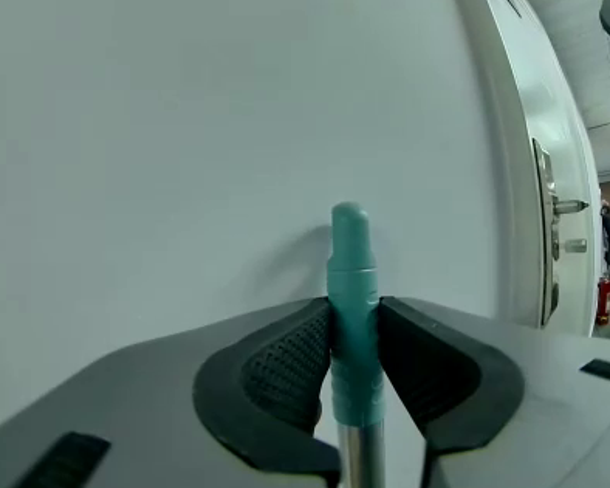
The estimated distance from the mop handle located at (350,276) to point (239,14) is 146 mm.
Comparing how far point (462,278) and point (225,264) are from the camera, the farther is point (462,278).
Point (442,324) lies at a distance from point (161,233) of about 110 mm.
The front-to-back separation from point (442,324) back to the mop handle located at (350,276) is 25 mm.
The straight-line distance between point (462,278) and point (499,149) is 168 mm.
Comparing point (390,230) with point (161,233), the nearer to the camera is point (161,233).
